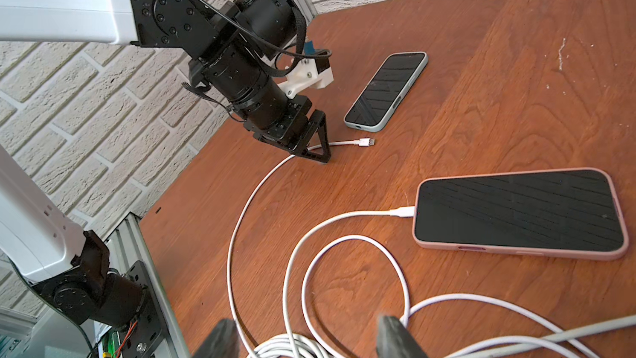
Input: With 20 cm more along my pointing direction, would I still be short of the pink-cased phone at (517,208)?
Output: No
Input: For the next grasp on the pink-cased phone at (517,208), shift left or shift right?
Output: Right
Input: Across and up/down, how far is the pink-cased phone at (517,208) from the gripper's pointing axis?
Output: 18.2 cm to the right / 5.4 cm down
